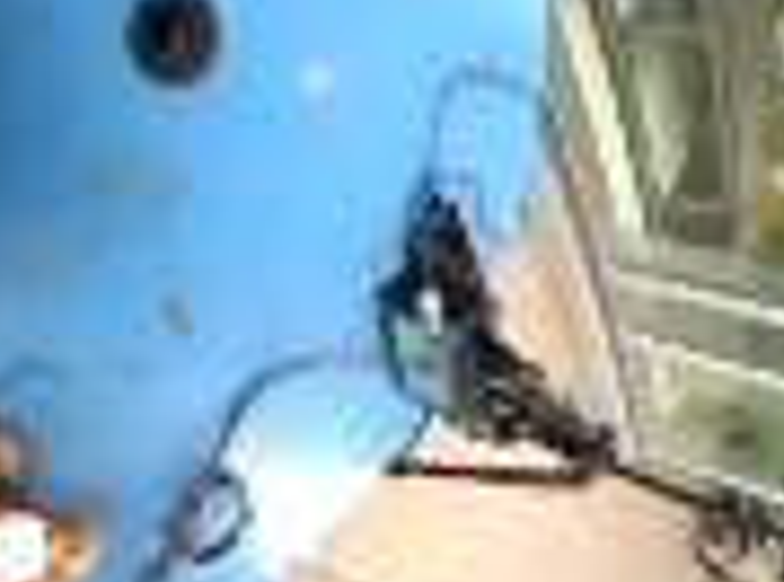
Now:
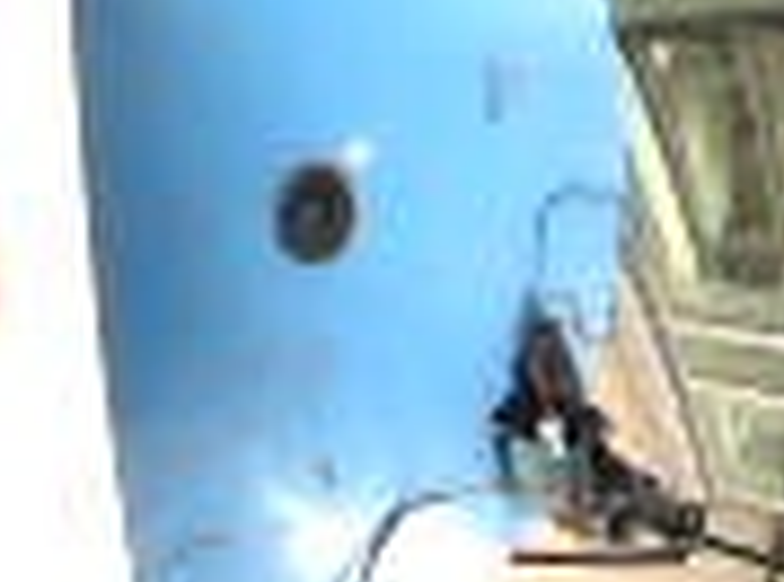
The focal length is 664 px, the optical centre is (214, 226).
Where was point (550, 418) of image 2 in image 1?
[431, 292]
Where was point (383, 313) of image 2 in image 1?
[252, 159]
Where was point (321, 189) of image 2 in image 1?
[182, 11]
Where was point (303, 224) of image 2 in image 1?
[167, 48]
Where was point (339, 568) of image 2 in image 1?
[192, 427]
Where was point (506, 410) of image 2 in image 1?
[390, 286]
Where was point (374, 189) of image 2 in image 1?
[245, 24]
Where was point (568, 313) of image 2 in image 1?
[468, 199]
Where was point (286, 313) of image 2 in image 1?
[139, 137]
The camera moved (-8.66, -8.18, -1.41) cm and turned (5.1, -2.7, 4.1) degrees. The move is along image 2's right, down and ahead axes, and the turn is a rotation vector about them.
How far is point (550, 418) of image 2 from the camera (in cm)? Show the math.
Same point in image 1: (431, 292)
Lens distortion: too large to triangulate
Estimated depth ≈ 57.8 cm
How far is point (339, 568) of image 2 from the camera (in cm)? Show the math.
Same point in image 1: (192, 427)
Lens distortion: too large to triangulate
Estimated depth ≈ 52.5 cm
